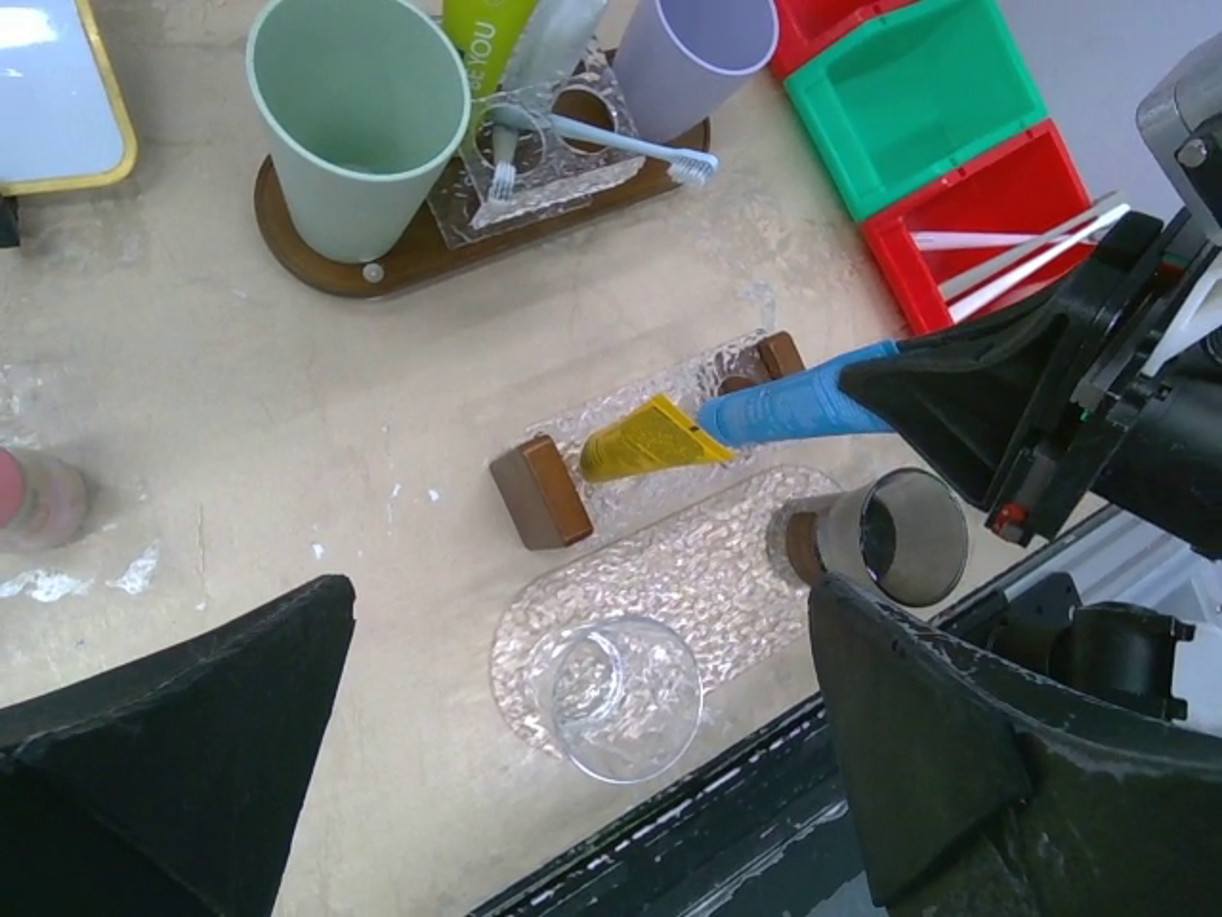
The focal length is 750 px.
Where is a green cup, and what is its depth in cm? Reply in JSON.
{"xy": [358, 85], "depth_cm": 35.5}
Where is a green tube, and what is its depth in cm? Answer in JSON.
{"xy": [482, 27], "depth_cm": 34.2}
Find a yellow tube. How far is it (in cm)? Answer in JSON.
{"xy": [655, 438], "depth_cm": 35.4}
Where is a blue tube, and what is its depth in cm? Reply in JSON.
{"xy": [804, 405], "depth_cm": 33.9}
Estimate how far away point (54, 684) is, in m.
0.362
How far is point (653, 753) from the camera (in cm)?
47.8
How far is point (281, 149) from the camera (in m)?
0.300
